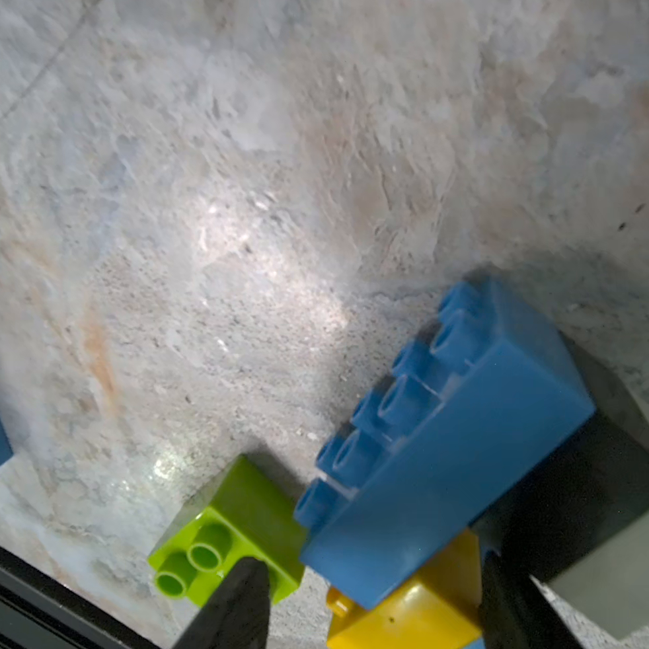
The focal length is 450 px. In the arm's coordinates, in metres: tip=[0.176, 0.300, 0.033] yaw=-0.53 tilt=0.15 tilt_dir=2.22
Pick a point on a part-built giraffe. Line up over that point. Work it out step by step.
Part-built giraffe: at (446, 455)
Where the gripper would land: (371, 557)
Offset right in the image ≈ 0.014 m
Offset up in the image ≈ 0.029 m
Image right, in the arm's axes = (cos(yaw), sin(yaw)) = (cos(-0.53), sin(-0.53)) = (0.863, -0.506)
Image up, in the arm's axes = (-sin(yaw), cos(yaw)) = (0.506, 0.863)
Move = offset right · image right + offset up · image up = 0.014 · (0.863, -0.506) + 0.029 · (0.506, 0.863) = (0.027, 0.018) m
New position = tip + move = (0.176, 0.300) + (0.027, 0.018) = (0.203, 0.318) m
Distance to move = √(0.027² + 0.018²) = 0.032 m
Lined up already (within 0.02 m)? 0.032 ≥ 0.02, so no
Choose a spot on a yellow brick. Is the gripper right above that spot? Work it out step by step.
Yellow brick: at (406, 619)
Where the gripper would land: (371, 557)
Offset right in the image ≈ 0.009 m
Offset up in the image ≈ -0.015 m
Image right, in the arm's axes = (cos(yaw), sin(yaw)) = (cos(-0.53), sin(-0.53)) = (0.863, -0.506)
Image up, in the arm's axes = (-sin(yaw), cos(yaw)) = (0.506, 0.863)
Move = offset right · image right + offset up · image up = 0.009 · (0.863, -0.506) + (-0.015) · (0.506, 0.863) = (0.000, -0.017) m
New position = tip + move = (0.176, 0.300) + (0.000, -0.017) = (0.176, 0.283) m
Distance to move = √(0.000² + (-0.017)²) = 0.017 m
Lined up (within 0.02 m)? 0.017 < 0.02, so yes
